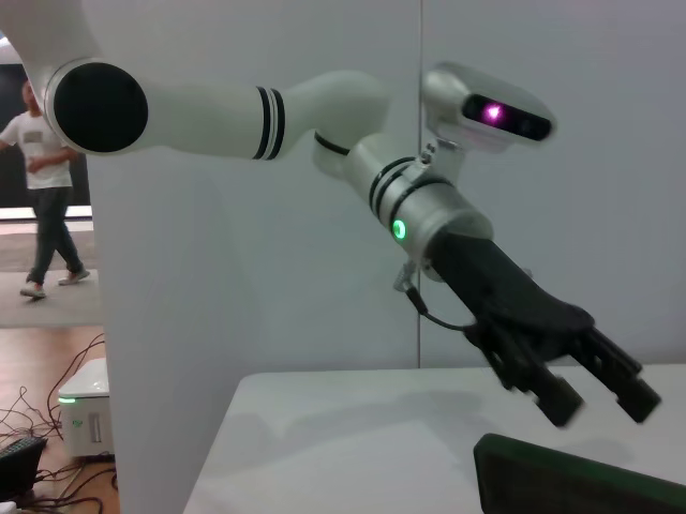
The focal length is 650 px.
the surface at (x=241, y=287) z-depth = 79.1 cm
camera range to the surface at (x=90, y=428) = 207.6 cm
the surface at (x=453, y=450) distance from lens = 62.4 cm
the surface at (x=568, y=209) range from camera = 80.7 cm
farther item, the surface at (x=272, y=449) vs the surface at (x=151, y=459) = the surface at (x=151, y=459)
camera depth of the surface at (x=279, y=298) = 80.1 cm
